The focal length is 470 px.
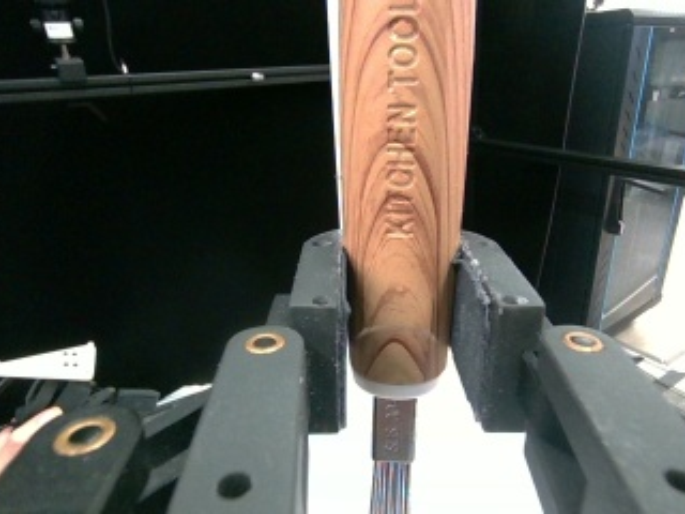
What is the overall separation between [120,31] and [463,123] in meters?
1.09

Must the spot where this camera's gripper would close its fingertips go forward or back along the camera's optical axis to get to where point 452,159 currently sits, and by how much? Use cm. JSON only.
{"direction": "back", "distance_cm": 2.4}

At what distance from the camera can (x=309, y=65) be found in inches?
46.89

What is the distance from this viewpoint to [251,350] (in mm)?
71

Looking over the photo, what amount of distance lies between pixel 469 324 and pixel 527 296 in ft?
0.04

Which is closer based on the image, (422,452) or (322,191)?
(422,452)

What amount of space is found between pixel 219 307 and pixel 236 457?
4.163ft

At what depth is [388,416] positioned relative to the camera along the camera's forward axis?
104 mm

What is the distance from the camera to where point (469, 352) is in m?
0.09

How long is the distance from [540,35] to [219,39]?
0.84 meters

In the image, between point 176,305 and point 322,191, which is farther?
point 322,191

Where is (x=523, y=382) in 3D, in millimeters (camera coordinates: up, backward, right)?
(-21, -76, 30)

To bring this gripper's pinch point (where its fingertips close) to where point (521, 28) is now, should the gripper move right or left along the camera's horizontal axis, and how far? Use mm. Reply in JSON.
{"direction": "right", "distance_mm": 483}

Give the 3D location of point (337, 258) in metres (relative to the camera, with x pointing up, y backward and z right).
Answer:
(0.000, -0.093, -0.001)

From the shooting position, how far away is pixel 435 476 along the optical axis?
0.45 metres

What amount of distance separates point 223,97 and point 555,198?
0.97 meters

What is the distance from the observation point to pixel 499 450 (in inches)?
18.50

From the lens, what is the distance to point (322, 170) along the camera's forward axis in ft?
4.34

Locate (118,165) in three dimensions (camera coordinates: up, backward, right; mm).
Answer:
(199, -1043, -487)

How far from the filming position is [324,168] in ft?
4.34

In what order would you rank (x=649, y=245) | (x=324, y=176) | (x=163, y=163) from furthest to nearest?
(x=649, y=245)
(x=324, y=176)
(x=163, y=163)

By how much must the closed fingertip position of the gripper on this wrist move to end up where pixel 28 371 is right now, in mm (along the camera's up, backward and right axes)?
(-86, -278, -269)

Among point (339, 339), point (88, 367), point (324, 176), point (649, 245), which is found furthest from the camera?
point (649, 245)

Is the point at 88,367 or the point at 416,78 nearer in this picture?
the point at 416,78

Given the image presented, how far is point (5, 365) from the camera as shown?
1.254 ft

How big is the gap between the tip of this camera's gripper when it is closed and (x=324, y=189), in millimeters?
1253

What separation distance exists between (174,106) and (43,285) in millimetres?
481
